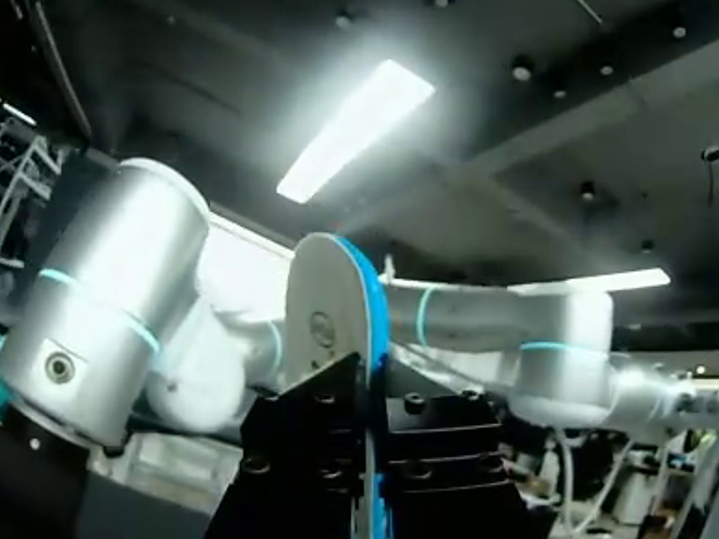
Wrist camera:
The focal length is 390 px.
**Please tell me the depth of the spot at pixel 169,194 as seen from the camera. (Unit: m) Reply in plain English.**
The camera sees the spot at pixel 169,194 at a depth of 0.25 m.

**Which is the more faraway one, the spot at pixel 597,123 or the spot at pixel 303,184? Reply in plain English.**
Of the pair the spot at pixel 597,123 and the spot at pixel 303,184, the one farther out is the spot at pixel 303,184.

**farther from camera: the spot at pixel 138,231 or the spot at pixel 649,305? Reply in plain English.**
Checking the spot at pixel 138,231 against the spot at pixel 649,305, the farther from the camera turns out to be the spot at pixel 649,305.

